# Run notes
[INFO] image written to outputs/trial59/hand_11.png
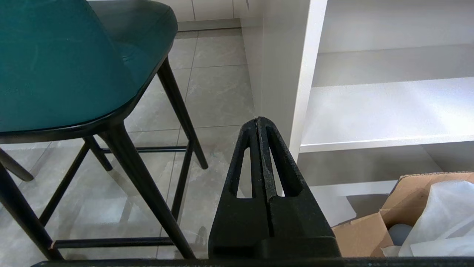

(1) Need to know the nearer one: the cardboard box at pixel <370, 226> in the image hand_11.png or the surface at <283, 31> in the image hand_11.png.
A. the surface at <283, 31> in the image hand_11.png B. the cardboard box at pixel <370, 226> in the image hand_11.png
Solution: A. the surface at <283, 31> in the image hand_11.png
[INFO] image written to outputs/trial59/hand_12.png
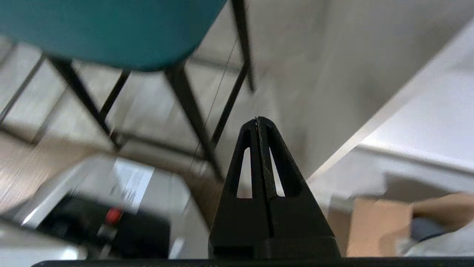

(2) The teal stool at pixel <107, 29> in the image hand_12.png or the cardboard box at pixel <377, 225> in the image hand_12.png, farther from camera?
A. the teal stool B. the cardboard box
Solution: B. the cardboard box
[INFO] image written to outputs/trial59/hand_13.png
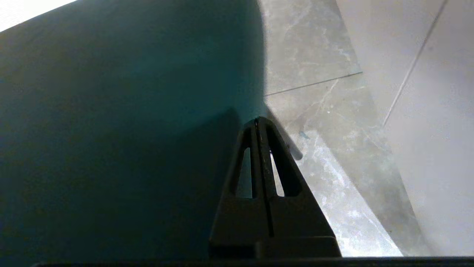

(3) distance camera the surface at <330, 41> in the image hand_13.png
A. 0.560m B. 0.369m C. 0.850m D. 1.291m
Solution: C. 0.850m
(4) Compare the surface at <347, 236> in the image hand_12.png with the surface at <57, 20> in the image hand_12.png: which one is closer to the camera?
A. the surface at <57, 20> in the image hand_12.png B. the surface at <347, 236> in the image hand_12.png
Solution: A. the surface at <57, 20> in the image hand_12.png
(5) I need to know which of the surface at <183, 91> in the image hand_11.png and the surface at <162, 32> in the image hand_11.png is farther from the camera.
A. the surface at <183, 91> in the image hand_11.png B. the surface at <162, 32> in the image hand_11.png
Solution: A. the surface at <183, 91> in the image hand_11.png
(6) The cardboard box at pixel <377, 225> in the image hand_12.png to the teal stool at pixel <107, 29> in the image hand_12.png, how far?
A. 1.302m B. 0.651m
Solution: B. 0.651m
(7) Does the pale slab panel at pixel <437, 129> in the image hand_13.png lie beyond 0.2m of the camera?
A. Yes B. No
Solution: A. Yes
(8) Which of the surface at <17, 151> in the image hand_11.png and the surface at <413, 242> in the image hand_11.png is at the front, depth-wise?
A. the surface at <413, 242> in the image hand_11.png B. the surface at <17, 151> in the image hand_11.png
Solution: A. the surface at <413, 242> in the image hand_11.png
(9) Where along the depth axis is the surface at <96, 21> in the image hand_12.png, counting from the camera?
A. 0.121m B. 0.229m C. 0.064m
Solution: B. 0.229m
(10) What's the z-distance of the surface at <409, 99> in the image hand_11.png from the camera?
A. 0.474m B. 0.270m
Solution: A. 0.474m
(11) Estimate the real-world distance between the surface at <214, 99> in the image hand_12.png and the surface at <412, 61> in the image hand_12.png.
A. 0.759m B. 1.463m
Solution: A. 0.759m
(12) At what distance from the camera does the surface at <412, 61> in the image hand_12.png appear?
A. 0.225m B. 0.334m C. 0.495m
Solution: A. 0.225m
